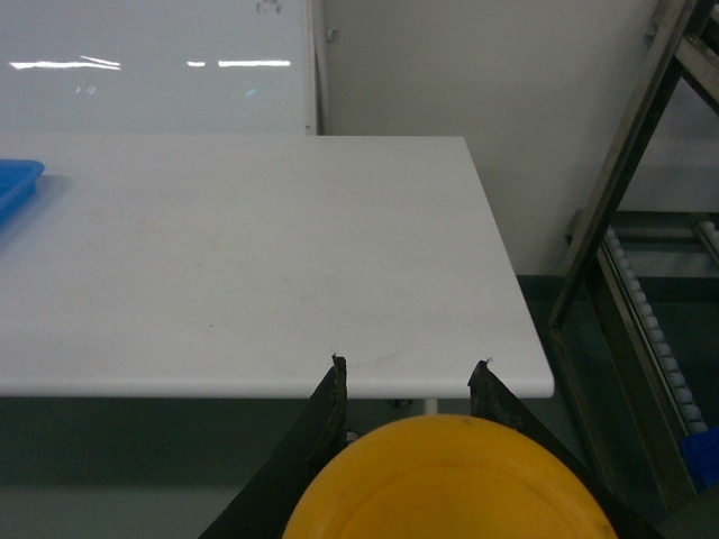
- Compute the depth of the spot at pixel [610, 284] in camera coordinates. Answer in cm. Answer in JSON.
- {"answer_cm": 107.5}
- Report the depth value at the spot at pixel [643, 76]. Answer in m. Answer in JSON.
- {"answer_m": 0.856}
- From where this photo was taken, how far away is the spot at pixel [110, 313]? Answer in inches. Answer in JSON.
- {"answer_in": 17.7}
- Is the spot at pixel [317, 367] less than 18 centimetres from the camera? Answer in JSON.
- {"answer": false}
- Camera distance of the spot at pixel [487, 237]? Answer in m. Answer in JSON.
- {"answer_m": 0.554}
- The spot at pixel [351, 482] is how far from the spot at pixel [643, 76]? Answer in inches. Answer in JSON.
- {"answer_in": 41.0}
